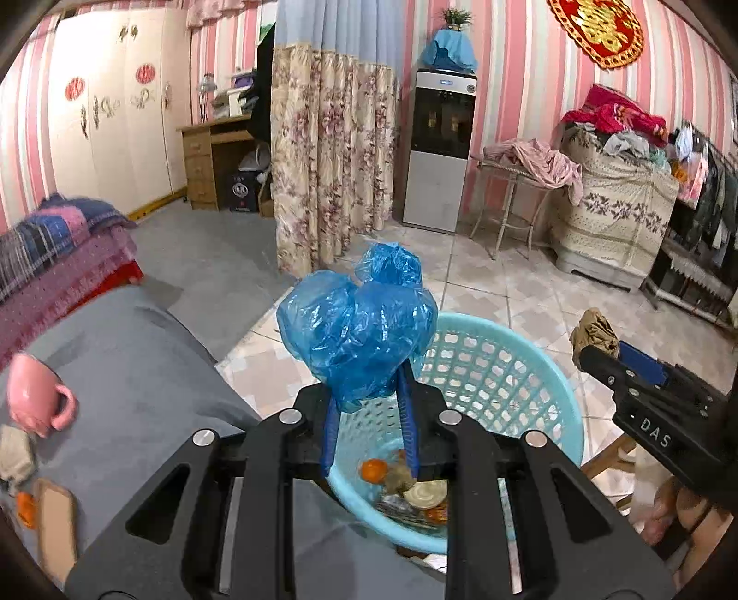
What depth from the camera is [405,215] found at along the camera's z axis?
5.852ft

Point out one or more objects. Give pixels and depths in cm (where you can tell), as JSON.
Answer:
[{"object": "pink mug", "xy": [36, 396]}, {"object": "light blue plastic basket", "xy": [530, 369], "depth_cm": 27.5}, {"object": "orange scrap", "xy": [25, 507]}, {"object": "crumpled blue plastic bag", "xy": [357, 333], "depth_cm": 9.1}]

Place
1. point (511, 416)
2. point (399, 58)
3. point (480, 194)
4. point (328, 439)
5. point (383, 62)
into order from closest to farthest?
point (328, 439) → point (511, 416) → point (383, 62) → point (399, 58) → point (480, 194)

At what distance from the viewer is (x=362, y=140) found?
120.3 centimetres

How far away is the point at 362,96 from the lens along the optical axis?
1.078 m

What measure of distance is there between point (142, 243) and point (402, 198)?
1917mm

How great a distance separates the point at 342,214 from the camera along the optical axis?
1.268 metres

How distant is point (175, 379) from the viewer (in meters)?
0.227

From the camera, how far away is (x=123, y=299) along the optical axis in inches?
11.70

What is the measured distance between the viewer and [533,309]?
45.81 inches

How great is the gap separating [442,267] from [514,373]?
45.38 inches

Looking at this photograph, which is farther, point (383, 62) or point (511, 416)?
point (383, 62)

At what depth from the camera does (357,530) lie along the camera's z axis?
15.7cm

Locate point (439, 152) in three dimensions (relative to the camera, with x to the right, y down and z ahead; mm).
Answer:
(421, -837, 1510)

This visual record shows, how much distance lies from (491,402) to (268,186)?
1.955 m

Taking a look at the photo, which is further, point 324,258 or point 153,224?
point 153,224

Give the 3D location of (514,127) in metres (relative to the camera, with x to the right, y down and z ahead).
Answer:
(0.976, -1.118, 1.494)

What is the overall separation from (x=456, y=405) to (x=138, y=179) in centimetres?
291.0
